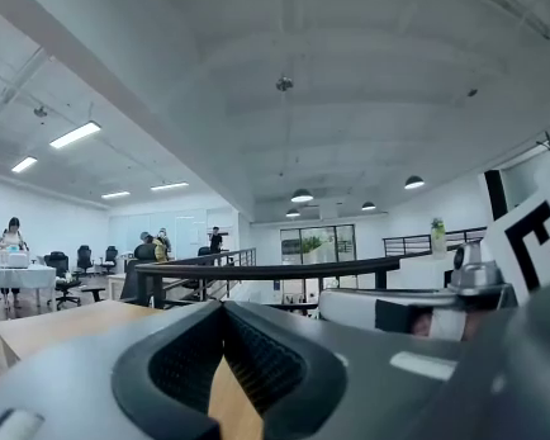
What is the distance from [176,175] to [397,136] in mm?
6905

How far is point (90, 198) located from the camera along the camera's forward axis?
4.787 meters

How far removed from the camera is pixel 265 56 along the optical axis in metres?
2.335

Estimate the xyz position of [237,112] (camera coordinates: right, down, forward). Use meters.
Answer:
(-0.687, -2.217, 3.526)

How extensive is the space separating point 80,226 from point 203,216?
4518mm

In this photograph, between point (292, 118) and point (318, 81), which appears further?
point (292, 118)

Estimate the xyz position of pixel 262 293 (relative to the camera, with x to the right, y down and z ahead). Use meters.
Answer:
(-0.477, 3.443, 8.692)

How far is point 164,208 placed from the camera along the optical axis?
5.902 m

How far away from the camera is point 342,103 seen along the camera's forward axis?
3612 millimetres

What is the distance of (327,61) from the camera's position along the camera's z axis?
2.556m

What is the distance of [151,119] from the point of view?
1.255 m

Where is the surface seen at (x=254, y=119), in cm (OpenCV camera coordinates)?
(-38.6, -219.0, 386.1)

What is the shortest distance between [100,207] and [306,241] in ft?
26.463

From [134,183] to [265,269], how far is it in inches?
275.73

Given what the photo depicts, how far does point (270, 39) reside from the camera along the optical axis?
2.061 metres

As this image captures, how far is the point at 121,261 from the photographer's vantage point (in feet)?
17.037

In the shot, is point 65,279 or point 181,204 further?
point 181,204

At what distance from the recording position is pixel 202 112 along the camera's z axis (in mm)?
2298

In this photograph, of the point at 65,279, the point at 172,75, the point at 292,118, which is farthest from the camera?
the point at 292,118

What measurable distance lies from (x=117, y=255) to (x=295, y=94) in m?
7.235

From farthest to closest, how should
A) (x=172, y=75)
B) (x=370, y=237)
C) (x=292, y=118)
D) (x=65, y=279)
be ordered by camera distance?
(x=370, y=237) → (x=292, y=118) → (x=65, y=279) → (x=172, y=75)

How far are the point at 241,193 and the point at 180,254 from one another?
2.998 m

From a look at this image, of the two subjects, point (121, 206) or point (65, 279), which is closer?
point (65, 279)
